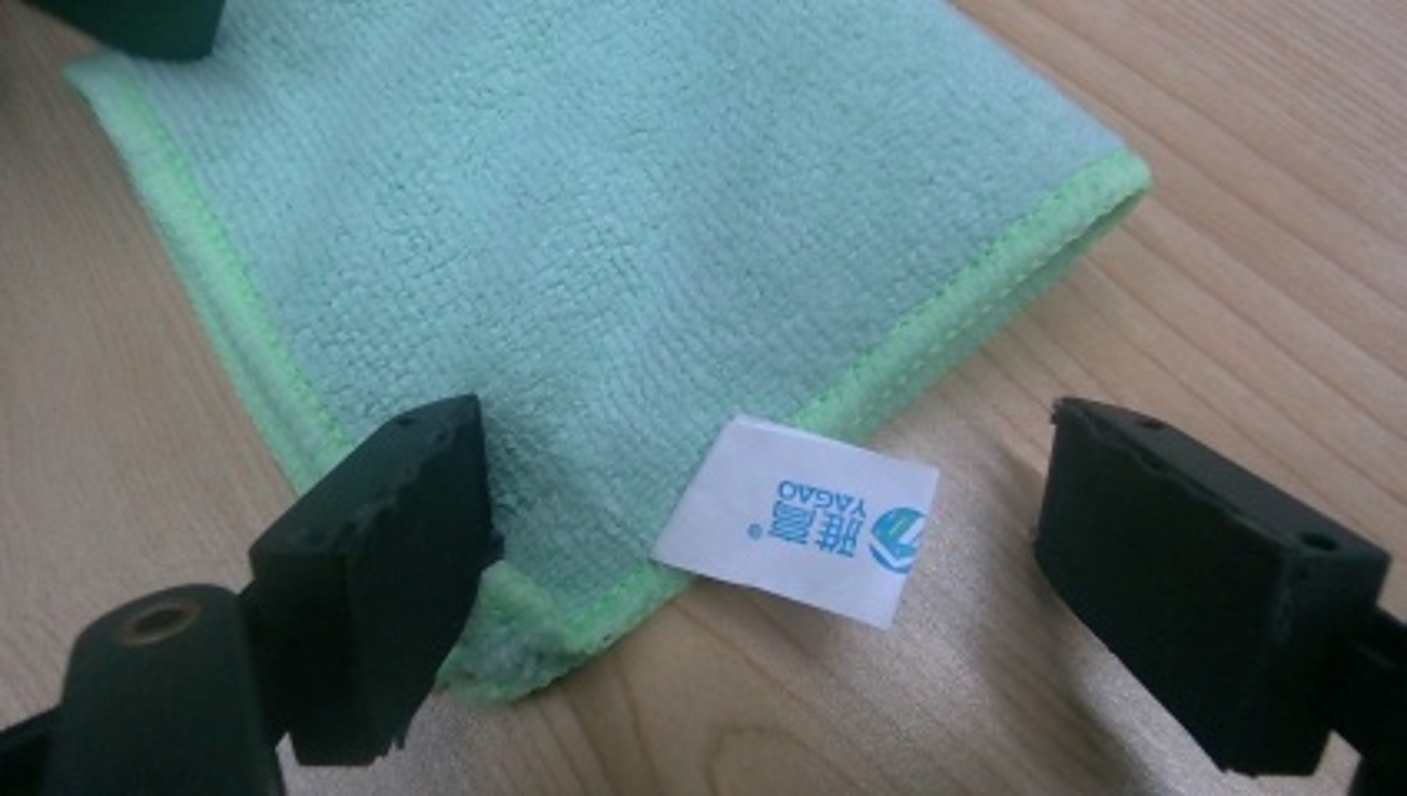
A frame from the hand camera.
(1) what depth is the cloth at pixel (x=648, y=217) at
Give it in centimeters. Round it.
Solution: 10cm.
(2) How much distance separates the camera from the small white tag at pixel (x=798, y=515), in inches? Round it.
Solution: 4in.
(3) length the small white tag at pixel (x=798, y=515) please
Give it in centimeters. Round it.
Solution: 3cm.
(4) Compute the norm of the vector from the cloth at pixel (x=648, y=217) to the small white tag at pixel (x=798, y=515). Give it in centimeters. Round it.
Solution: 4cm.
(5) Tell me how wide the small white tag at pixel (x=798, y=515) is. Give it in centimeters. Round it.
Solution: 2cm.
